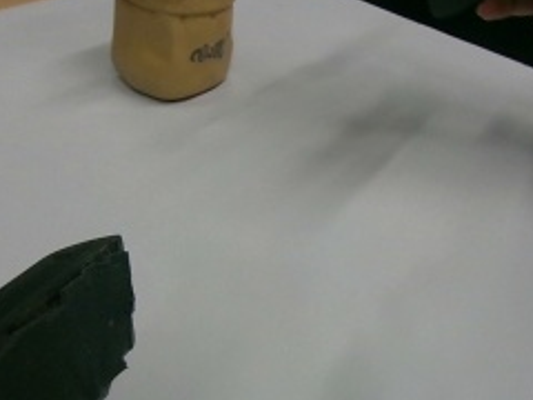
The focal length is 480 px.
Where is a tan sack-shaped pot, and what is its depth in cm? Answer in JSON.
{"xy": [172, 45], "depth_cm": 30.7}
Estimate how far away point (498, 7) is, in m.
0.32
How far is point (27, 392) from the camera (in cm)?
6.1
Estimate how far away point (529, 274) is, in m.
0.28
